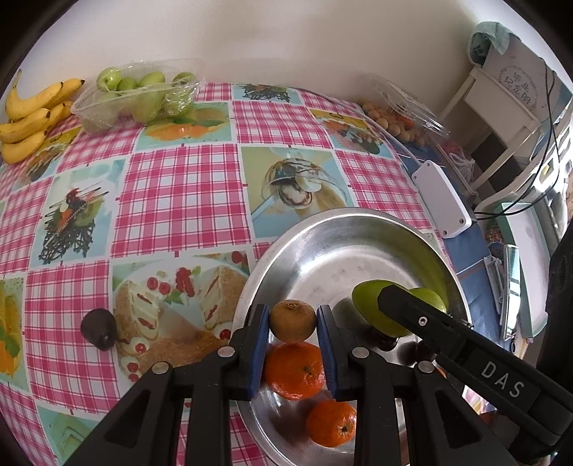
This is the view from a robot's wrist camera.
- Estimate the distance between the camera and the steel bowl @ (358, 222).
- 18.3 cm.
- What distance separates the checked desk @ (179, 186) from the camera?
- 18.1 cm.
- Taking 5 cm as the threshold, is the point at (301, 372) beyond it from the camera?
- Yes.
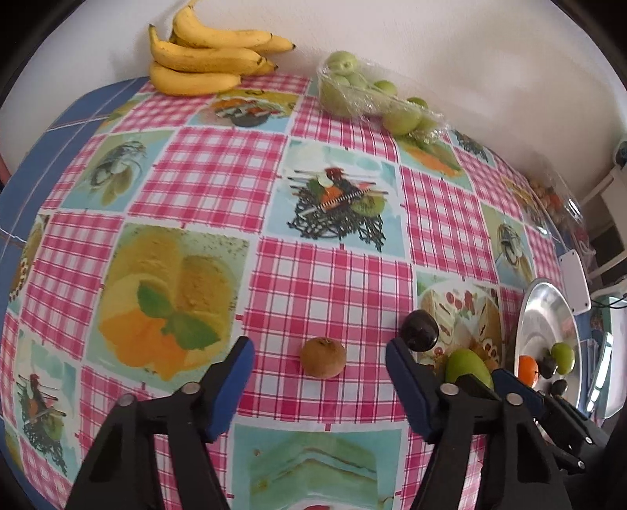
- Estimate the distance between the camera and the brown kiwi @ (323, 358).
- 12.9 cm.
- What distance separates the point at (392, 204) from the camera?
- 21.5 cm.
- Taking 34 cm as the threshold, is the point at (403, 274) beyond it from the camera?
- No.
